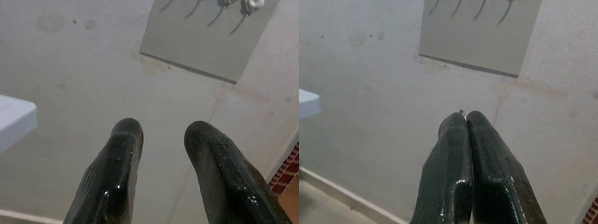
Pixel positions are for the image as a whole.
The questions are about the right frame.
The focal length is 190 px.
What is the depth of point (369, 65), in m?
0.655
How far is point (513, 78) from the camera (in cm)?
48.7
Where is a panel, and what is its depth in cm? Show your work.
Location: (479, 35)
Opposite edges: (421, 25), (529, 39)
Size in the image = sqrt((529 - 421)**2 + (39 - 25)**2) = 109 px
True size ~ 29.2 cm
Distance from the camera = focal length * true size / size in the image = 190 * 29.2 / 109 = 50.9 cm
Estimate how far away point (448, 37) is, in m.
0.516
